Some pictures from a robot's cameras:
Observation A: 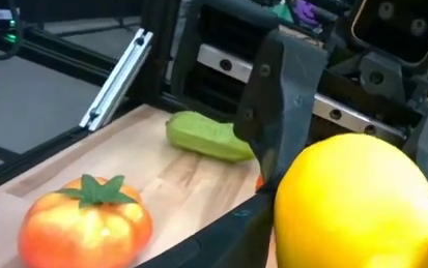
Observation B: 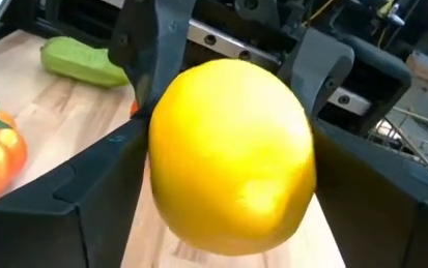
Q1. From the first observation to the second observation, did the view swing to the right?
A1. yes

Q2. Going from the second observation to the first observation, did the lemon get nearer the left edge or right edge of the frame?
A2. right edge

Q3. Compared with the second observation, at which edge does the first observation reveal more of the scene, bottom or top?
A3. top

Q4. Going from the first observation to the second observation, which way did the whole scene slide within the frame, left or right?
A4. left

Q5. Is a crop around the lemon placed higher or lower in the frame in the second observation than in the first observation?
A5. higher

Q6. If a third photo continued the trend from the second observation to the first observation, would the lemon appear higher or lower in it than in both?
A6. lower

